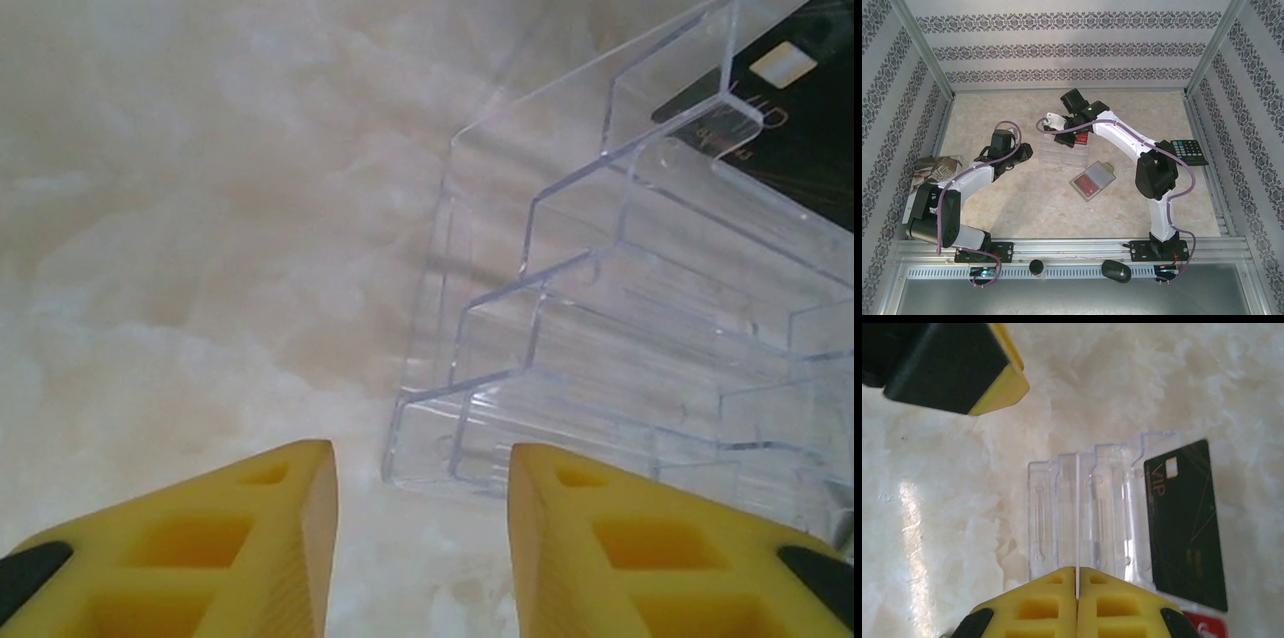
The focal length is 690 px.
Relative to the jaws, the side-to-side position of the stand at pixel (620, 326) is 6.7 cm right.
In the pointing direction, the distance still to close between the jaws and the stand at pixel (620, 326) is 12.4 cm.
